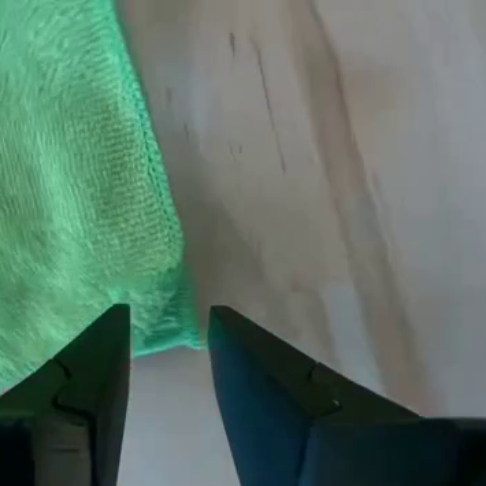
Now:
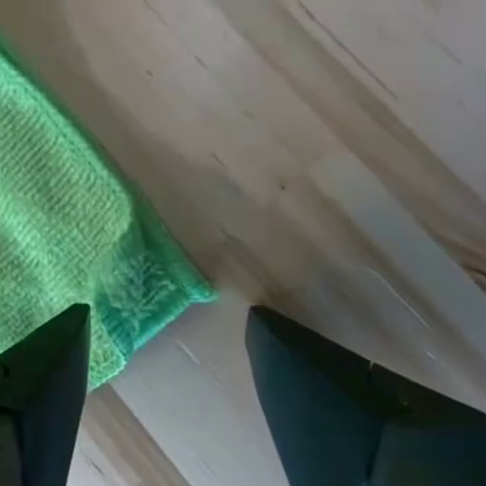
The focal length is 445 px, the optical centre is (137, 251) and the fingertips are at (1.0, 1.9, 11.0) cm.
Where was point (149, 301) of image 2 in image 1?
[150, 327]
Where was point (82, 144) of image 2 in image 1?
[163, 176]
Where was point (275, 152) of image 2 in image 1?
[302, 262]
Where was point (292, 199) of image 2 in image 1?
[297, 300]
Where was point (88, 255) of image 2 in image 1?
[117, 266]
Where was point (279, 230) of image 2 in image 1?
[277, 317]
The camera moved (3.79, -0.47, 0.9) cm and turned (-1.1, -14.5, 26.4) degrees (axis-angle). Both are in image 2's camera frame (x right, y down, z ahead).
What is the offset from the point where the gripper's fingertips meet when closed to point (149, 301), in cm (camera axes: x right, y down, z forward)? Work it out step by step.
Match in image 1: (150, 327)
Lens distortion: small
Corrected for the turn = (150, 327) rotated by (1.1, 14.5, -26.4) degrees = (295, 281)
Shift in x = 295 - 149 = 146 px
Pixels from centre = 295 - 137 = 158 px
Depth = (focal length * move right - pixels from centre * move ahead) / shift = (445 * 3.79 - 158 * 0.9) / 146 = (1686.55 - 142.2) / 146 = 1544.35 / 146 = 10.6 cm
Right of the camera = (x - centre x) * depth / focal length = (149 - 137) * 10.6 / 445 = 0.3 cm
Down from the camera = (y - centre y) * depth / focal length = (301 - 251) * 10.6 / 445 = 1.2 cm
From the fingertips = (right, down, depth) - fingertips = (0.3, 1.2, 10.6) - (1.0, 1.9, 11.0) = (-0.7, -0.7, -0.4) cm
Between the fingers? yes
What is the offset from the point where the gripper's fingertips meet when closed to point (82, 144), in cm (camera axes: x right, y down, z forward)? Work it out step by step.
Match in image 1: (163, 176)
Lens distortion: small
Corrected for the turn = (163, 176) rotated by (1.1, 14.5, -26.4) degrees = (236, 134)
Shift in x = 236 - 82 = 154 px
Pixels from centre = 236 - 137 = 99 px
Depth = (focal length * move right - pixels from centre * move ahead) / shift = (445 * 3.79 - 99 * 0.9) / 154 = (1686.55 - 89.1) / 154 = 1597.45 / 154 = 10.4 cm
Right of the camera = (x - centre x) * depth / focal length = (82 - 137) * 10.4 / 445 = -1.3 cm
Down from the camera = (y - centre y) * depth / focal length = (144 - 251) * 10.4 / 445 = -2.5 cm
From the fingertips = (right, down, depth) - fingertips = (-1.3, -2.5, 10.4) - (1.0, 1.9, 11.0) = (-2.3, -4.4, -0.6) cm
Between the fingers? no
